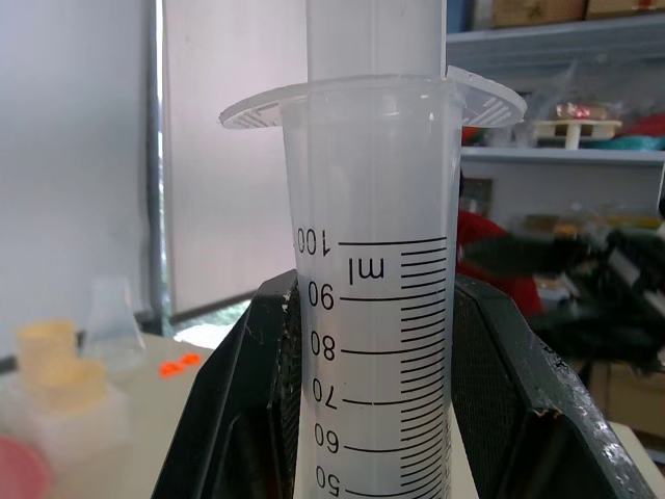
pixel (291, 345) depth (inches)	3.1
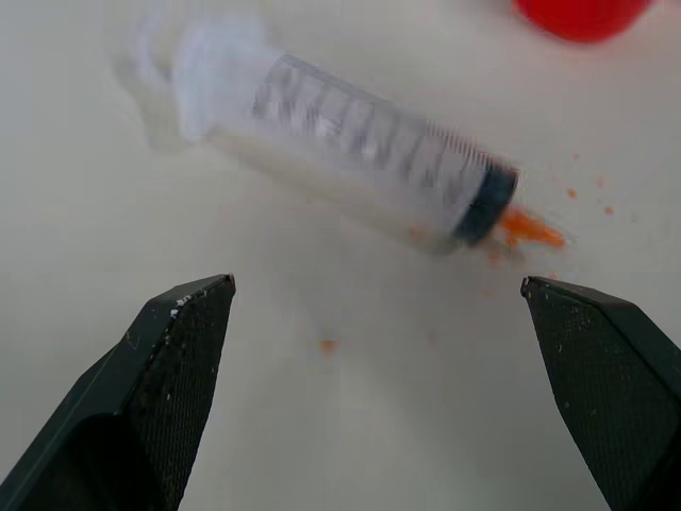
pixel (305, 75) depth (inches)	6.0
